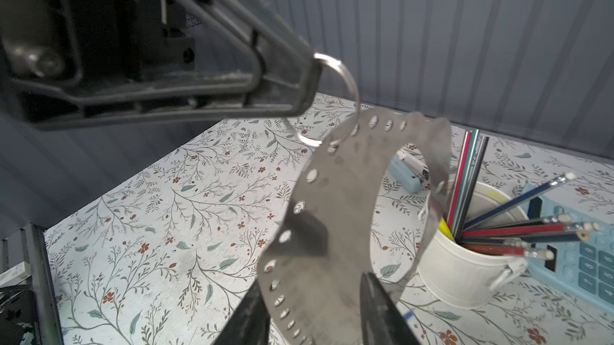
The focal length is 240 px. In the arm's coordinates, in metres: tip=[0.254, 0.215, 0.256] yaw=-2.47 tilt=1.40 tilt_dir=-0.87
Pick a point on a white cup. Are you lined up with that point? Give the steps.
White cup: at (463, 274)
Going straight down, the gripper lands at: (313, 285)
Error right in the image ≈ 0.132 m
Error up in the image ≈ 0.080 m
Image right, in the arm's axes = (cos(yaw), sin(yaw)) = (cos(-2.47), sin(-2.47)) = (-0.783, -0.622)
Image up, in the arm's axes = (-sin(yaw), cos(yaw)) = (0.622, -0.783)
Move = error right · image right + error up · image up = 0.132 · (-0.783, -0.622) + 0.080 · (0.622, -0.783) = (-0.054, -0.145) m
Goal = tip + move = (0.254, 0.215) + (-0.054, -0.145) = (0.200, 0.070) m
Length of the move = √((-0.054)² + (-0.145)²) = 0.155 m
Lined up (within 0.02 m)? 0.155 ≥ 0.02, so no
